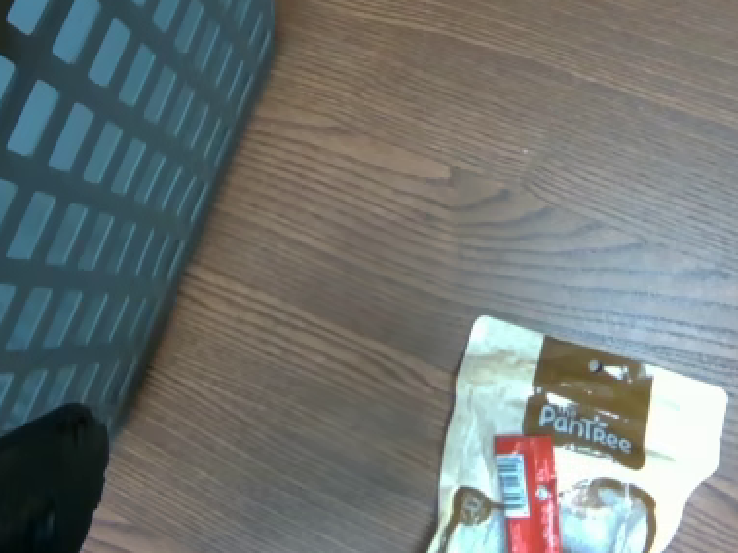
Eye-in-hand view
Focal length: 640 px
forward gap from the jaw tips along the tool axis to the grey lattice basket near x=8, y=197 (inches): 4.9
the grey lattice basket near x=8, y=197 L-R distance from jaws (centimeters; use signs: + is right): -14.4
